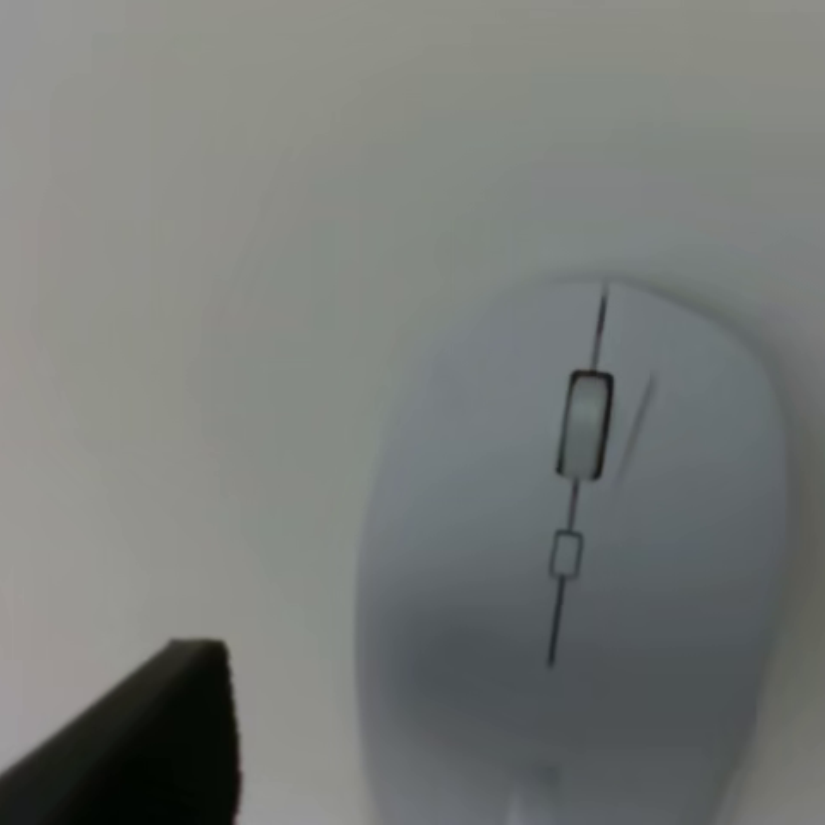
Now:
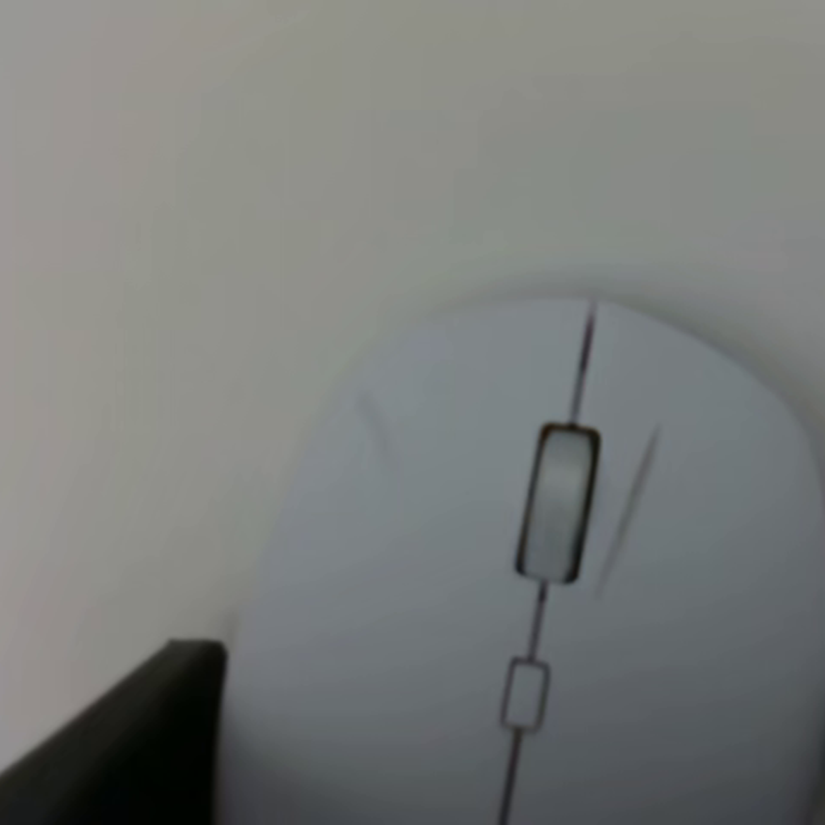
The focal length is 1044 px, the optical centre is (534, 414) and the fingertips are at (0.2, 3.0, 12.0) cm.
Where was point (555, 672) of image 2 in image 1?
[587, 539]
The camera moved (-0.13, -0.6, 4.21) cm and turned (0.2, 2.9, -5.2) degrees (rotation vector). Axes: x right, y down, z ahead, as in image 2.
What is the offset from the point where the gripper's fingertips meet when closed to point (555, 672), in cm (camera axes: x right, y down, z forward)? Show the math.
Match in image 1: (587, 539)
Lens distortion: small
Without the rotation = (587, 539) rotated by (-0.2, -2.9, 5.2) degrees = (522, 544)
Shift in y = 544 - 672 = -128 px
Pixels from centre = 544 - 414 = 130 px
Depth = (focal length × move down - pixels from centre × move ahead) / shift = (1044 × (-0.6) - 130 × 4.21) / (-128) = (-626.4 - 547.3) / (-128) = -1173.7 / (-128) = 9.2 cm
Right of the camera = (x - centre x) × depth / focal length = (555 - 534) × 9.2 / 1044 = 0.2 cm
Down from the camera = (y - centre y) × depth / focal length = (672 - 414) × 9.2 / 1044 = 2.3 cm
From the fingertips = (right, down, depth) - fingertips = (0.2, 2.3, 9.2) - (0.2, 3.0, 12.0) = (0.0, -0.7, -2.8) cm
Between the fingers? maybe
